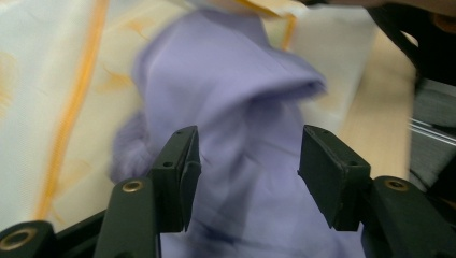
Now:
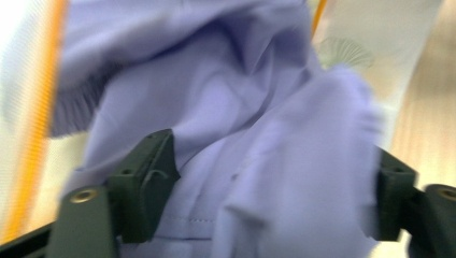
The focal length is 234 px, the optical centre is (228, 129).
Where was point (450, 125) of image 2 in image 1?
[376, 132]
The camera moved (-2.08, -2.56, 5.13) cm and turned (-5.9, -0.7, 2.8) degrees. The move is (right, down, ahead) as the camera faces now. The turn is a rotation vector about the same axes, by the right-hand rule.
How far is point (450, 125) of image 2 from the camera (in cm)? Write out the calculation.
Match in image 1: (376, 132)
Lens distortion: small
With the camera's turn undone = (376, 132) rotated by (5.9, 0.7, -2.8) degrees = (380, 100)
Shift in x = 380 - 450 = -70 px
Pixels from centre = 380 - 228 = 152 px
Depth = (focal length * move right - pixels from centre * move ahead) / shift = (234 * (-2.08) - 152 * 5.13) / (-70) = (-486.72 - 779.76) / (-70) = -1266.48 / (-70) = 18.1 cm
